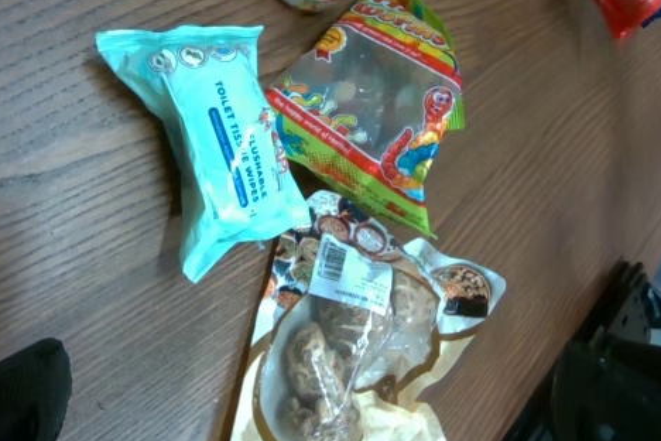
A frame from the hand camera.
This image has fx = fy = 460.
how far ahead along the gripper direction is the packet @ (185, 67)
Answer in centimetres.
Projected onto the approach axis, the distance from the fingertips to the packet @ (185, 67) comes to 15.1 centimetres.
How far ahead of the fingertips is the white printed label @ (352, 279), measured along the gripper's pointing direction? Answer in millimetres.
Projected onto the approach axis, the distance from the fingertips to the white printed label @ (352, 279) comes to 154 millimetres.
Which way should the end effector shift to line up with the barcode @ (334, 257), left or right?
To reach the barcode @ (334, 257), the hand has to go right.
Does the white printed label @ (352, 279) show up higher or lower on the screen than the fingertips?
The white printed label @ (352, 279) is higher in the picture.
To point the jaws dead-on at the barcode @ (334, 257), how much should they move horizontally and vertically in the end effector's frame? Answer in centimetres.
In the gripper's own frame, pointing the fingers straight at the barcode @ (334, 257) calls for a shift of 1.8 centimetres to the right and 7.9 centimetres down.
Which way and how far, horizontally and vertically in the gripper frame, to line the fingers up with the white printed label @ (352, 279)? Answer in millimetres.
The sideways and vertical offset from the gripper's axis to the white printed label @ (352, 279) is 28 millimetres to the right and 88 millimetres down.
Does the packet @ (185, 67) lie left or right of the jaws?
With the gripper as reference, the packet @ (185, 67) sits to the left.
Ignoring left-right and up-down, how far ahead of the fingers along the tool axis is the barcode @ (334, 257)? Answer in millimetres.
In the gripper's forward direction, the gap from the tips to the barcode @ (334, 257) measures 164 millimetres.
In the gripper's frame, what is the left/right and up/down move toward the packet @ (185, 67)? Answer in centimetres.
The sideways and vertical offset from the gripper's axis to the packet @ (185, 67) is 5.6 centimetres to the left and 3.5 centimetres up.
